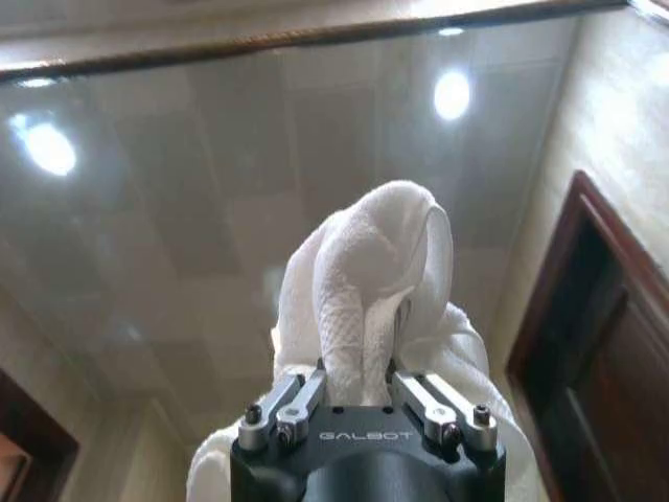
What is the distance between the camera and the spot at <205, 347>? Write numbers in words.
Five feet
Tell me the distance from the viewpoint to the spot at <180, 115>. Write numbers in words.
Three feet
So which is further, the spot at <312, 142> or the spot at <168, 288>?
The spot at <168, 288>
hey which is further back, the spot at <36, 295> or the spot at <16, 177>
The spot at <36, 295>
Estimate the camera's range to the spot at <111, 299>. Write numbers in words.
Five feet
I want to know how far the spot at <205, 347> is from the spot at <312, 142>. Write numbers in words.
Three feet
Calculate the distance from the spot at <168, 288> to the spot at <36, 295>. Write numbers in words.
Two feet
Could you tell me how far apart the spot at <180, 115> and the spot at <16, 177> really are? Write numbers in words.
Two feet
